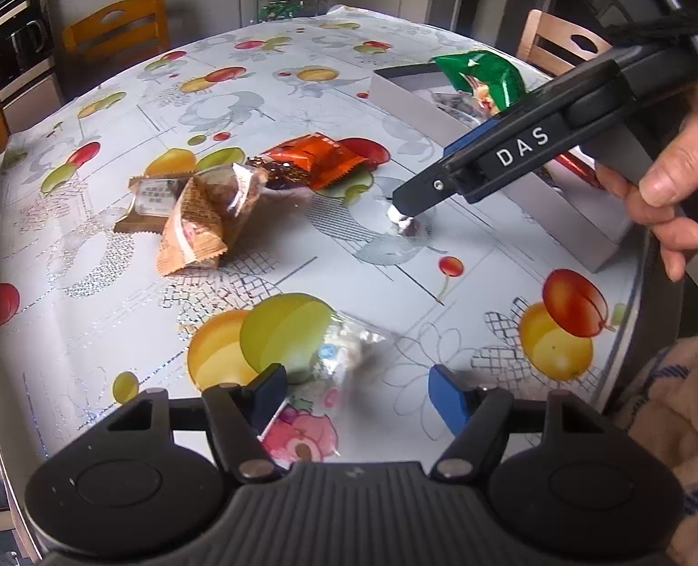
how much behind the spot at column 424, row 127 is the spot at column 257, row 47 170 mm.
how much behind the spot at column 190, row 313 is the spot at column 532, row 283 28 mm.
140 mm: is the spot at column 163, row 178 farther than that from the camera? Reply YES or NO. YES.
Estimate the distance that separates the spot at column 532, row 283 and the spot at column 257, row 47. 568 mm.
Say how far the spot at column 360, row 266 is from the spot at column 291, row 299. 49 mm.
